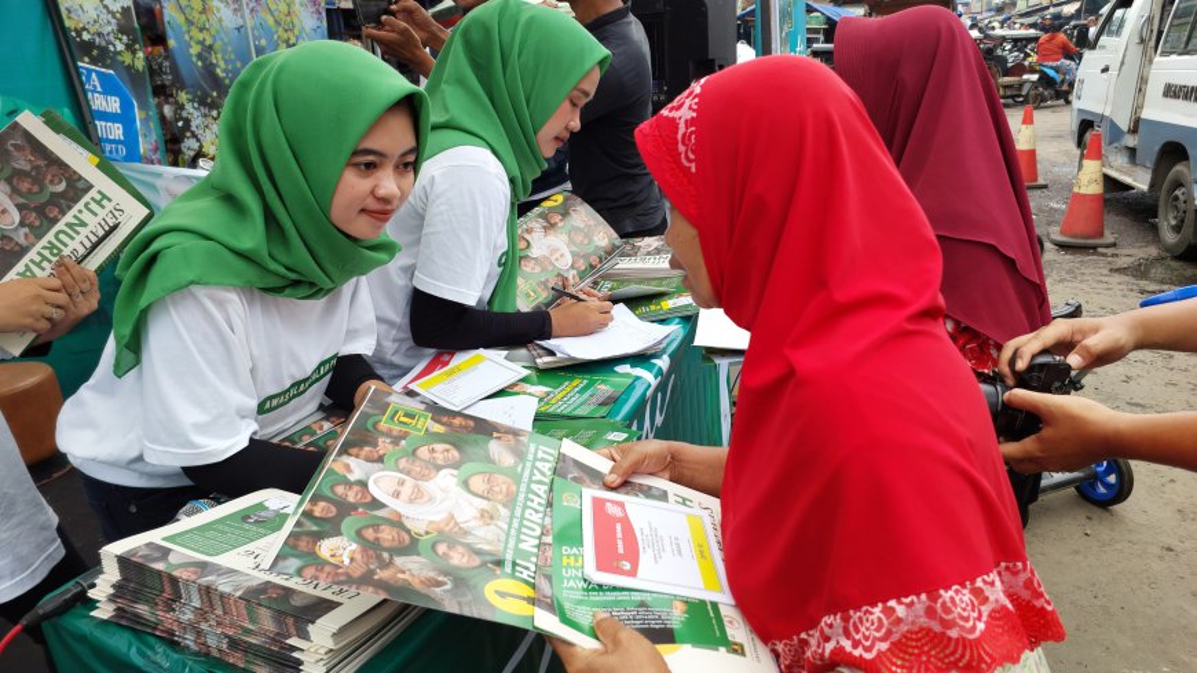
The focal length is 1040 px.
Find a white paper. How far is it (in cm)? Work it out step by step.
Position in the image: (651, 547)
Edge pixels: (582, 520), (727, 575)
Size in pixels = √((727 - 582)² + (575 - 520)²) = 155 px
Actual size ≈ 18.6 cm
Distance from the camera = focal length · actual size / size in pixels = 1040 · 18.6 / 155 = 124.8 cm
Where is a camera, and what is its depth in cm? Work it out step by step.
Position in the image: (1029, 380)
Edge pixels: (994, 423), (1066, 362)
Size in pixels = √((1066 - 994)² + (423 - 362)²) = 94 px
Actual size ≈ 13.9 cm
Distance from the camera = focal length · actual size / size in pixels = 1040 · 13.9 / 94 = 153.8 cm
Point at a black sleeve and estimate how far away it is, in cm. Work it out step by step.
Position in the image: (472, 325)
Edge pixels: (412, 319), (552, 332)
Size in pixels = √((552 - 412)² + (332 - 319)²) = 141 px
Actual size ≈ 26.0 cm
Distance from the camera = focal length · actual size / size in pixels = 1040 · 26.0 / 141 = 191.8 cm
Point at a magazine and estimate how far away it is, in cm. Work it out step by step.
Position in the image: (489, 531)
Edge pixels: (319, 474), (773, 668)
Size in pixels = √((773 - 319)² + (668 - 474)²) = 494 px
Actual size ≈ 55.5 cm
Distance from the camera = focal length · actual size / size in pixels = 1040 · 55.5 / 494 = 116.8 cm
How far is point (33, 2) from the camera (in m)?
1.932
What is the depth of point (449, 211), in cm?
186.7
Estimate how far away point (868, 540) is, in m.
1.069
